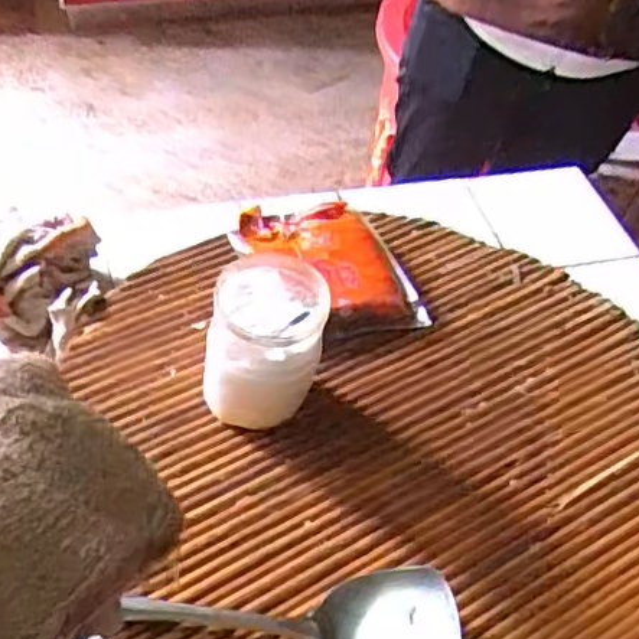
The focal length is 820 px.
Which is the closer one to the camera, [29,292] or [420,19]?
[29,292]

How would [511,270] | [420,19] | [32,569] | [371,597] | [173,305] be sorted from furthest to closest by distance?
[420,19], [511,270], [173,305], [371,597], [32,569]

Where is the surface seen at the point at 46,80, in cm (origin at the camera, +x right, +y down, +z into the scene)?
(-74.2, -63.7, 224.7)

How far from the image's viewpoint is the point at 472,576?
592 millimetres

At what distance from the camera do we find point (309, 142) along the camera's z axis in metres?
2.339

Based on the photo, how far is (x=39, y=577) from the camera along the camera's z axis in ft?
0.959

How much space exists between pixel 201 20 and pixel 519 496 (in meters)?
2.135

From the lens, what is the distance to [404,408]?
682 millimetres

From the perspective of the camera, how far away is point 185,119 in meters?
2.272

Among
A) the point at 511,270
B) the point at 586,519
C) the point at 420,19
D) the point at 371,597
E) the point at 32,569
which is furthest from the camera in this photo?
the point at 420,19

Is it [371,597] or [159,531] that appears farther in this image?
[371,597]

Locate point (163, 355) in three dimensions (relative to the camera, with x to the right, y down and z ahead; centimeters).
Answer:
(-13.3, 3.2, 68.0)

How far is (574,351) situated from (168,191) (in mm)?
1534

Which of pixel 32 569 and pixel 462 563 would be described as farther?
pixel 462 563

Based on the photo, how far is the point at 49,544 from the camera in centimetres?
29.8

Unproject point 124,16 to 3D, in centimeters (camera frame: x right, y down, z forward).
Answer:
(-54.9, -82.8, 235.2)

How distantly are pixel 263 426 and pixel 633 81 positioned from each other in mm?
762

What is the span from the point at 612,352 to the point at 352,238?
0.846 feet

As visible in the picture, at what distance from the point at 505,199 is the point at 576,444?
366mm

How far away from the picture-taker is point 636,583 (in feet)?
2.024

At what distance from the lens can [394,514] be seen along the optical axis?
0.617m

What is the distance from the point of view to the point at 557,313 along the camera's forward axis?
2.587ft

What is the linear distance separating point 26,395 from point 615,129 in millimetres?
1069
